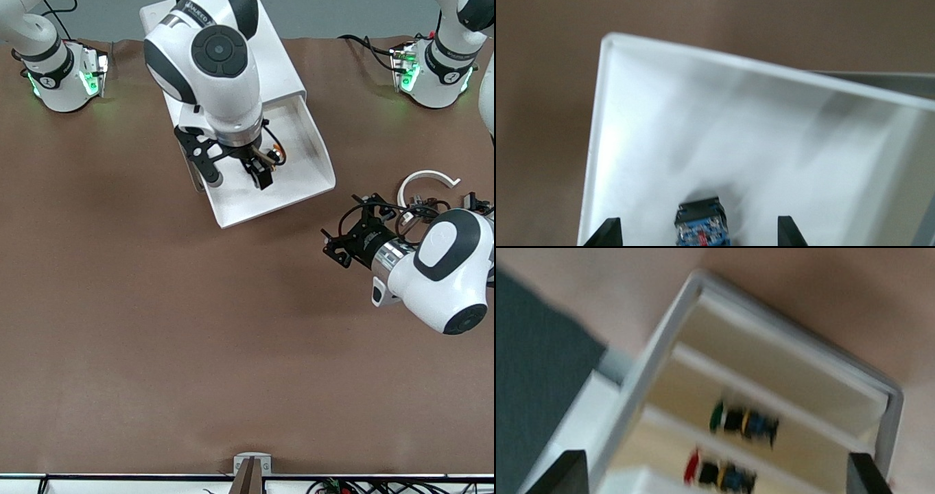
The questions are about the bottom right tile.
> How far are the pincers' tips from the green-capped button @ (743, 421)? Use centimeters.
Straight-line range from the fingertips to the green-capped button @ (743, 421): 35.1 cm.
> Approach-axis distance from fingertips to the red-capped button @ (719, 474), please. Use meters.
Along where the gripper points, the separation between its tips and the red-capped button @ (719, 474) is 0.298 m.
